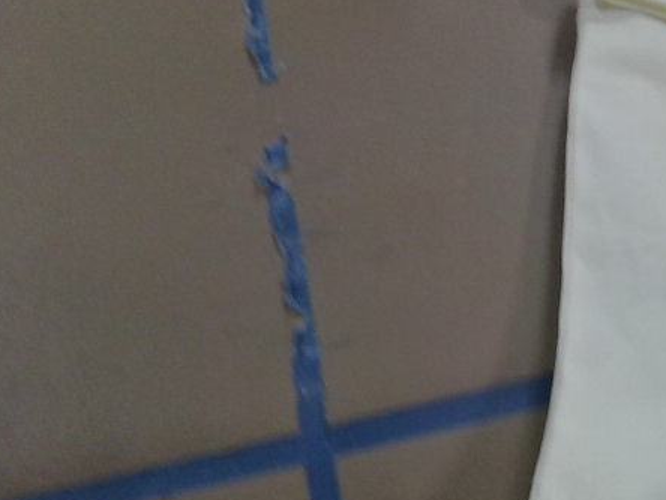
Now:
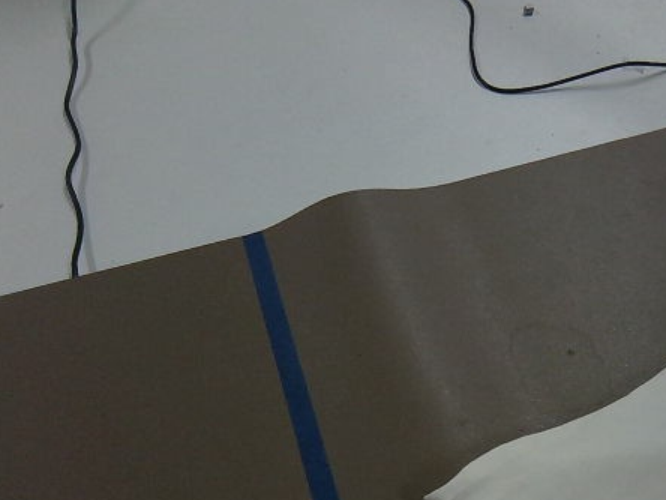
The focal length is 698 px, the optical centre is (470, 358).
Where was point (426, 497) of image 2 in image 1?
out of view
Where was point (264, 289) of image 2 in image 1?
out of view
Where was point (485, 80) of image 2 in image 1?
out of view
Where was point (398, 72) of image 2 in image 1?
out of view
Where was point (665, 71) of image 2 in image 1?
out of view
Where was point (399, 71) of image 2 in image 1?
out of view
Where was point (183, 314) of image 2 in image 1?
out of view
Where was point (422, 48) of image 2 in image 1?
out of view
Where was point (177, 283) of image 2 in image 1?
out of view
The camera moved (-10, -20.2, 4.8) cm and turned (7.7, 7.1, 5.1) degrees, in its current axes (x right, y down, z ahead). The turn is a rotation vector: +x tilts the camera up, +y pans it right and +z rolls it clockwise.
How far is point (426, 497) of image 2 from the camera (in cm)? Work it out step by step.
In image 1: out of view, so can't triangulate
Depth ≈ 27.1 cm
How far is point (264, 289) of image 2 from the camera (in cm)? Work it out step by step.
In image 1: out of view, so can't triangulate
Depth ≈ 32.9 cm
